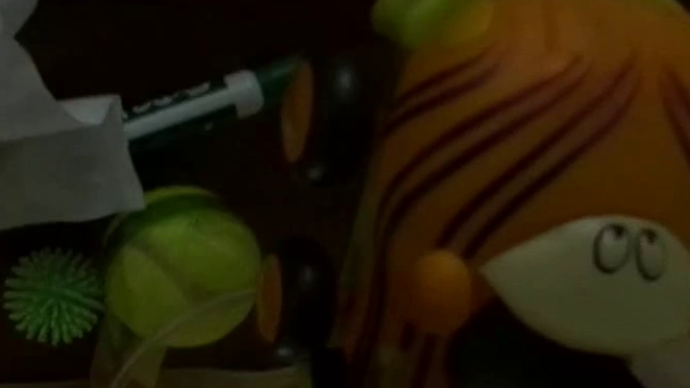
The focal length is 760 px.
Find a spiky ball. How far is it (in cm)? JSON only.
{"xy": [52, 287], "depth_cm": 29.8}
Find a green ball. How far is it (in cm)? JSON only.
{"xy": [181, 247], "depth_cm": 27.4}
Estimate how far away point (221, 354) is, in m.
0.391
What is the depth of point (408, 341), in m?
0.145
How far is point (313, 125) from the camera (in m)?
0.147
